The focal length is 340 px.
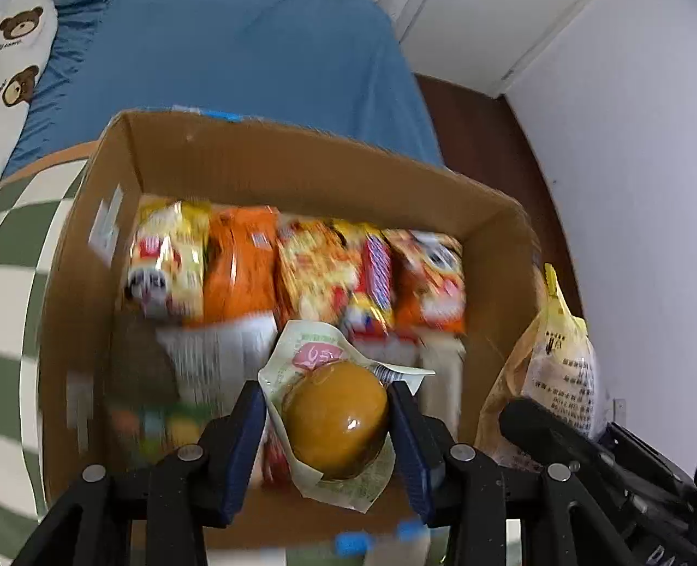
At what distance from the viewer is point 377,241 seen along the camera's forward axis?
292 millimetres

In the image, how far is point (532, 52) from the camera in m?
1.488

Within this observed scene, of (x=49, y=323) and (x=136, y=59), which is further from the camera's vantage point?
(x=136, y=59)

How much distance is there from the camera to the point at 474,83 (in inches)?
72.10

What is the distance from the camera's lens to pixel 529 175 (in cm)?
181.5

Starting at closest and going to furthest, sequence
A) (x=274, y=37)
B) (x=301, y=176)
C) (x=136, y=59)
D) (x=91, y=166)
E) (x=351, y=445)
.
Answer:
(x=351, y=445)
(x=91, y=166)
(x=301, y=176)
(x=136, y=59)
(x=274, y=37)

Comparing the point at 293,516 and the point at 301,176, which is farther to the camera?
the point at 301,176

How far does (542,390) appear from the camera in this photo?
0.110 m

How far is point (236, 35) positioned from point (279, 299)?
3.225 feet

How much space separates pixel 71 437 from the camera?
13.3 cm

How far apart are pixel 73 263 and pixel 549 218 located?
85.58 inches

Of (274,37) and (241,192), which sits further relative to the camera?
(274,37)

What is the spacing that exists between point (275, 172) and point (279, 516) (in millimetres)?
245

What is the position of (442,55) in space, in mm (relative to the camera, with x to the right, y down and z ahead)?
(574, -1337, 1584)

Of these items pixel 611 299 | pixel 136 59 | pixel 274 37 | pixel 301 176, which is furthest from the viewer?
pixel 611 299

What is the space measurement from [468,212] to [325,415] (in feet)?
0.847

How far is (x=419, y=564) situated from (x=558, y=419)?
30.9 cm

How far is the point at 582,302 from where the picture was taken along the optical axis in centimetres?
159.3

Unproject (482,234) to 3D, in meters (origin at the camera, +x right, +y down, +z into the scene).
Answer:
(0.137, -0.050, 0.321)

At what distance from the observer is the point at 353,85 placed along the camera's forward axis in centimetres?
84.6

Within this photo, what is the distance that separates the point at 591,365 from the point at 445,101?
2031 mm

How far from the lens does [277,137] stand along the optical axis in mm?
206

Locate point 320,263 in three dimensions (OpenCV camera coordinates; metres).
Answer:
(-0.022, -0.015, 0.267)
